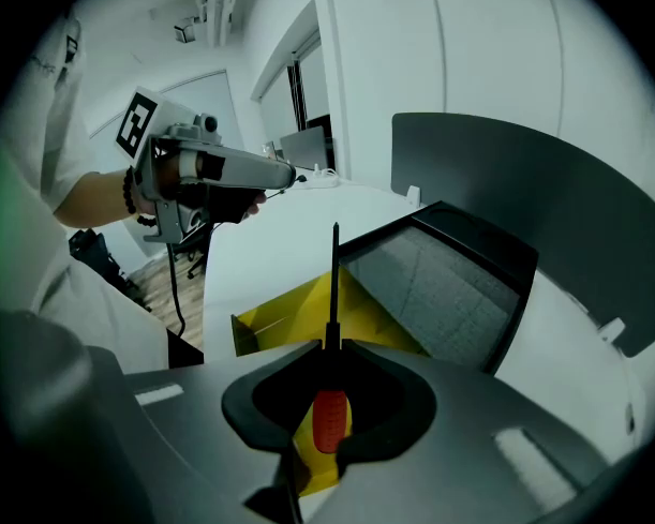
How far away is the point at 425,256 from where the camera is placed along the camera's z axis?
0.192 metres

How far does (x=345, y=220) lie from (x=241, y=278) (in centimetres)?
28.1

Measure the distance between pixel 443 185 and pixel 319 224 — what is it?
326 mm

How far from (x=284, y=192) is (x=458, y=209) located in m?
0.650

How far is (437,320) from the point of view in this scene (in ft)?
0.425

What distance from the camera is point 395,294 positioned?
160 millimetres

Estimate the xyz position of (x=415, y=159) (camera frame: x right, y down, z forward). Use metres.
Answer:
(0.228, -0.270, 0.349)

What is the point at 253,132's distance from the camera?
1.969 meters

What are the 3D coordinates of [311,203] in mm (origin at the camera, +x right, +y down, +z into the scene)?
(-55, -201, 532)

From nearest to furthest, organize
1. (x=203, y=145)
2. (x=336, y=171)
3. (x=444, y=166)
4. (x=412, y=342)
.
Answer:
(x=203, y=145) < (x=412, y=342) < (x=444, y=166) < (x=336, y=171)

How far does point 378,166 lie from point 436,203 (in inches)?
17.31

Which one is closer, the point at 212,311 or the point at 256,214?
the point at 212,311

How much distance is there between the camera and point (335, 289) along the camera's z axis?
121 mm

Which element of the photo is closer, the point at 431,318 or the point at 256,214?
the point at 431,318

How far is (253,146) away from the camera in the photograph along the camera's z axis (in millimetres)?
2087

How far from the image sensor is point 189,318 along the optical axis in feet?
3.868

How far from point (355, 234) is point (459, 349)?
29.1cm

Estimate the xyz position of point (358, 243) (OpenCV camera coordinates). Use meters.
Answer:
(0.042, -0.025, 0.216)

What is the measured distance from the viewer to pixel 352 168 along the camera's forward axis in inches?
29.34

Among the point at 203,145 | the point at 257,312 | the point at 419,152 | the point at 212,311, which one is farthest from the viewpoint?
the point at 419,152

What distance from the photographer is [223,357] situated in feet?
0.612

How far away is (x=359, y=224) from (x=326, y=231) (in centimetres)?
8.4

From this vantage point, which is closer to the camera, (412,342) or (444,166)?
(412,342)
